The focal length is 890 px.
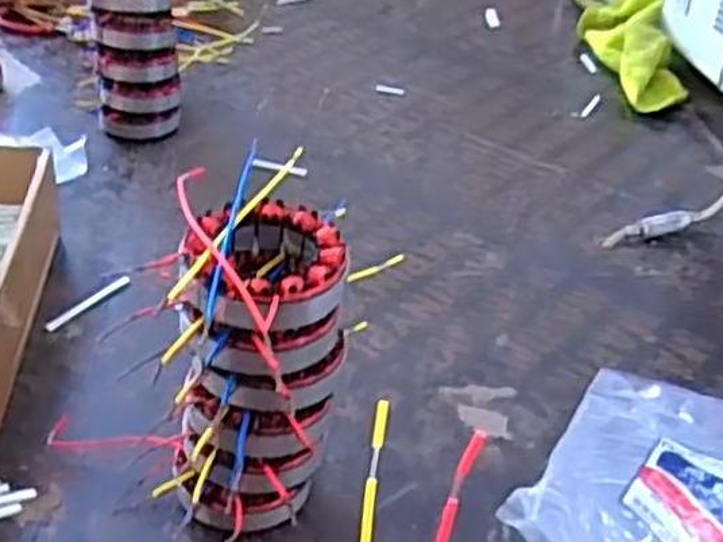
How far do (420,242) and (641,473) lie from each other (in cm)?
34.4

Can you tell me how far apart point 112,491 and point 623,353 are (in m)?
0.407

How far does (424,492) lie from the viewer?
1.894ft

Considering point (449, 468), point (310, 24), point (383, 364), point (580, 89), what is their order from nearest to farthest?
point (449, 468) → point (383, 364) → point (580, 89) → point (310, 24)

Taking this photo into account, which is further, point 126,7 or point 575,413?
point 126,7

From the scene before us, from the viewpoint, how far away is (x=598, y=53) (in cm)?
120.0

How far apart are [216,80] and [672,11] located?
0.565 meters

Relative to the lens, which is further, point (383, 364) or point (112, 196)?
point (112, 196)

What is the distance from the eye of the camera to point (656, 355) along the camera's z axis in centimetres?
71.6

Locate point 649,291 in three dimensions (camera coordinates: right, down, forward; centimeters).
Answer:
(24.6, 1.9, 78.5)

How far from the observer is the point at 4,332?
59.5 centimetres

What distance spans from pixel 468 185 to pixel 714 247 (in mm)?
240

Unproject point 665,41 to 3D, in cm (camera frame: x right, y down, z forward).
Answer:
(36.0, -27.3, 111.0)

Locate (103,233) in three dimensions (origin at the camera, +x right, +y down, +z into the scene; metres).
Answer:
(-0.239, -0.034, 0.809)

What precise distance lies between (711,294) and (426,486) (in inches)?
13.69

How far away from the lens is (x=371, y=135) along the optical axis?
101.0 cm

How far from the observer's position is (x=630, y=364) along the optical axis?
70.5 centimetres

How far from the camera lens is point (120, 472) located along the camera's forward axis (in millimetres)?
567

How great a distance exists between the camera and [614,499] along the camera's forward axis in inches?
20.54

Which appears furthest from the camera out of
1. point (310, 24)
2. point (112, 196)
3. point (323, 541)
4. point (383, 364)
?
point (310, 24)

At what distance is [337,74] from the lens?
44.36 inches

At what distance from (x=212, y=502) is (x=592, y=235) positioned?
48.5 cm

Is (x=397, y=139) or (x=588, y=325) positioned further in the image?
(x=397, y=139)
